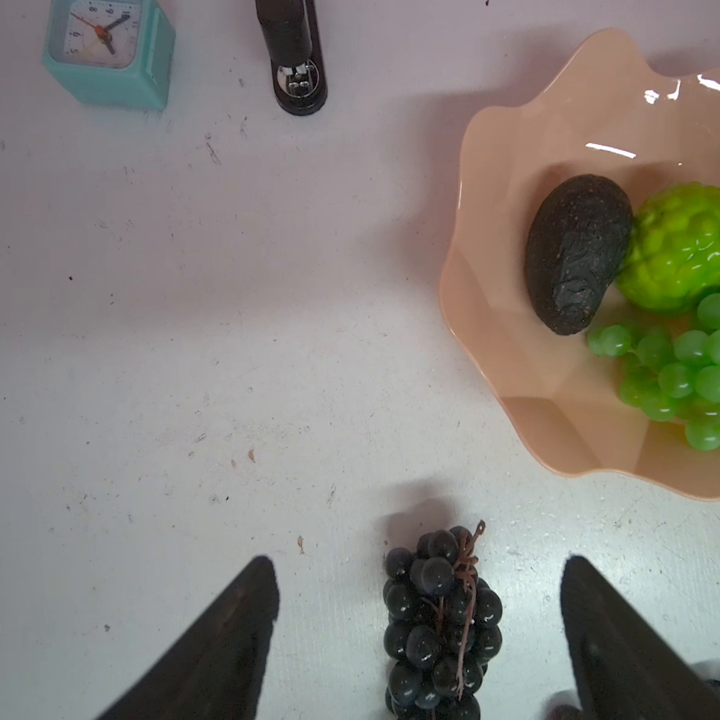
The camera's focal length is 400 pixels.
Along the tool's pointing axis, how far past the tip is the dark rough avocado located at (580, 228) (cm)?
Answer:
17.5 cm
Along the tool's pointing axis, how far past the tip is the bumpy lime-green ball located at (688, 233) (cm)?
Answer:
16.6 cm
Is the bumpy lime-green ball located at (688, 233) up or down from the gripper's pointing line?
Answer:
Up
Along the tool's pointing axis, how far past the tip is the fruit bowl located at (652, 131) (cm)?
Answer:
24.0 cm
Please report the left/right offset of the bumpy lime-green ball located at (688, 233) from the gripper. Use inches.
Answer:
6.1 in right
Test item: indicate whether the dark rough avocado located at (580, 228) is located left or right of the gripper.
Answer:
Right
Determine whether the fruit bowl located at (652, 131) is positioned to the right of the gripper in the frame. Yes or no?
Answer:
Yes
